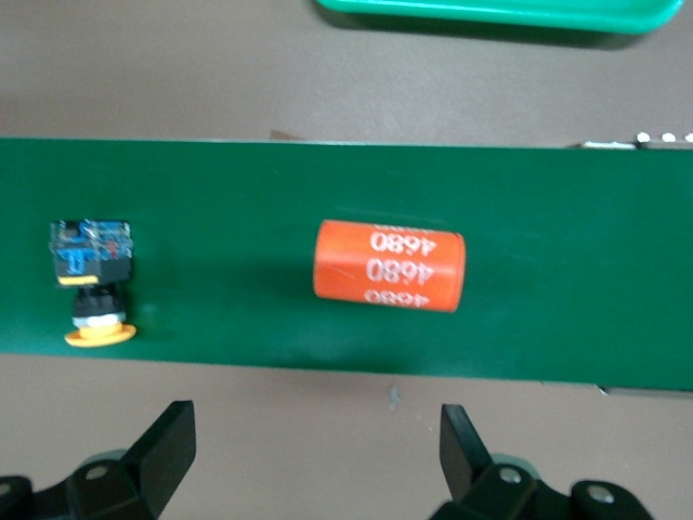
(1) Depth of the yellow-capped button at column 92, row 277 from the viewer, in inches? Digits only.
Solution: 10.3
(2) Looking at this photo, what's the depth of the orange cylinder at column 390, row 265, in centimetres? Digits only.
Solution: 21.0
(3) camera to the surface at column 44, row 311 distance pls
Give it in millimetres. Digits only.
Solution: 289
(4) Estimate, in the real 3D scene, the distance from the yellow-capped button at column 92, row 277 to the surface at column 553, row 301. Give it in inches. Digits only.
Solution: 11.4
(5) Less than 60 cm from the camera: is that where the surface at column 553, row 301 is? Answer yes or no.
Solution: Yes.
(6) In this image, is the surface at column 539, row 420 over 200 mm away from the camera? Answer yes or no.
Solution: Yes.
